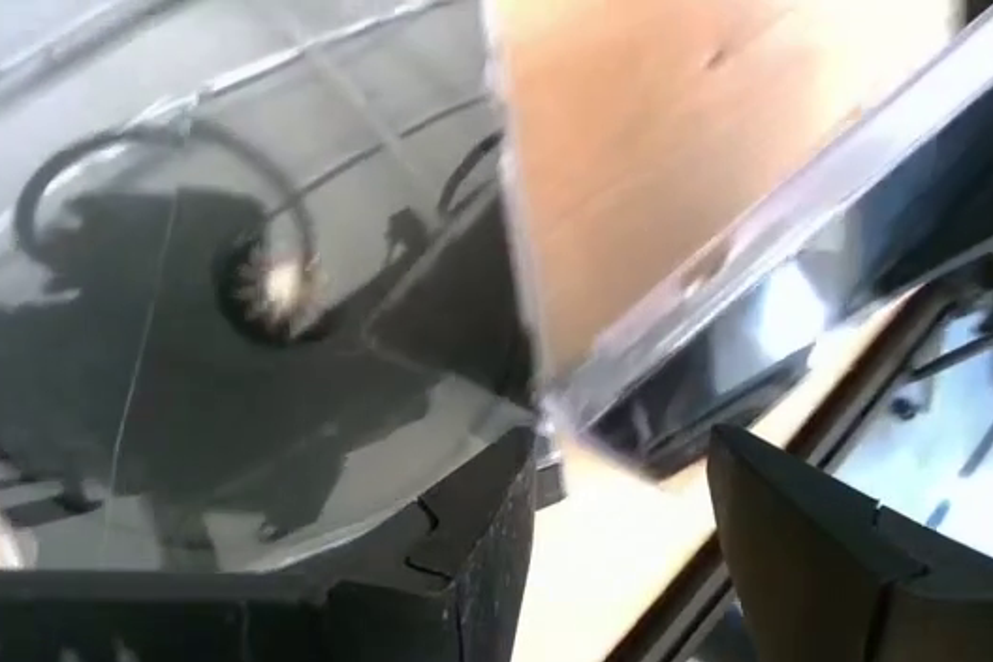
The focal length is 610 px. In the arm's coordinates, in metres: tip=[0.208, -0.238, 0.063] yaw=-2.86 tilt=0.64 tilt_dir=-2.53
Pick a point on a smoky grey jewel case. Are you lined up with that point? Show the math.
Smoky grey jewel case: pixel (266, 283)
Where the gripper would land if lowered straight down: (436, 381)
Gap right in the image ≈ -0.042 m
Gap up in the image ≈ 0.029 m
Image right, in the arm's axes = (cos(yaw), sin(yaw)) = (cos(-2.86), sin(-2.86)) = (-0.961, -0.278)
Image up, in the arm's axes = (-sin(yaw), cos(yaw)) = (0.278, -0.961)
Move = gap right × image right + gap up × image up = -0.042 × (-0.961, -0.278) + 0.029 × (0.278, -0.961) = (0.048, -0.016) m
Goal = tip + move = (0.208, -0.238) + (0.048, -0.016) = (0.256, -0.254) m
Distance to move = √(0.048² + (-0.016)²) = 0.051 m
Lined up (within 0.02 m)? 0.051 ≥ 0.02, so no
